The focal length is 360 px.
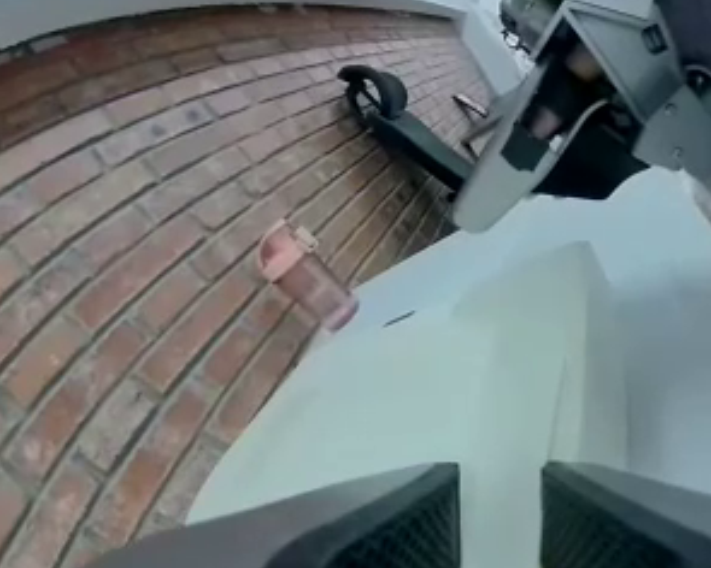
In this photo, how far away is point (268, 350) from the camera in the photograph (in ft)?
1.997

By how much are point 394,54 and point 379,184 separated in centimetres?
76.0

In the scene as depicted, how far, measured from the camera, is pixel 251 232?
0.670 metres

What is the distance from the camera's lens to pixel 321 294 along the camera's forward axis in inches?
23.33

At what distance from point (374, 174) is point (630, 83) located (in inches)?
35.71

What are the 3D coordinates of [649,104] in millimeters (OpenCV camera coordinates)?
(107, -73, 98)

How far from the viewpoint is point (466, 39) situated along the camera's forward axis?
2.146 m

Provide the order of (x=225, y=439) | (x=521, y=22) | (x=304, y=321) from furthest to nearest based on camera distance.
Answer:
(x=304, y=321), (x=225, y=439), (x=521, y=22)

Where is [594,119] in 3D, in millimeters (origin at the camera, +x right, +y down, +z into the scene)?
(107, -81, 135)

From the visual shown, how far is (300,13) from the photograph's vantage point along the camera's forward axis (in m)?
0.991

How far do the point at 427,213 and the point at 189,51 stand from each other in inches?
29.05

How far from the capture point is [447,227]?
112.7 centimetres

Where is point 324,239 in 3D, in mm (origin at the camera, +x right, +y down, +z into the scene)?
(-66, -92, 776)

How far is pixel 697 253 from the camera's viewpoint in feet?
0.593

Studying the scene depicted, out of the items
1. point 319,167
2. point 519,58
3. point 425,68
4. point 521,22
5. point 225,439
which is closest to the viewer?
point 521,22

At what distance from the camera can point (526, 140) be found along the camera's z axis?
0.465 feet

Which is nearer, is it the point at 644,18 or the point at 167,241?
the point at 644,18

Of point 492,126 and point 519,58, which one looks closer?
point 492,126

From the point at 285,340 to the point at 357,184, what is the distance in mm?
457

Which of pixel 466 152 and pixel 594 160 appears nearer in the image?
pixel 594 160

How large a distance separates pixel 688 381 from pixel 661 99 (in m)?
0.146

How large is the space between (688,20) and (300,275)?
54.5 cm

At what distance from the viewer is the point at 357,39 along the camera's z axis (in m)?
1.179
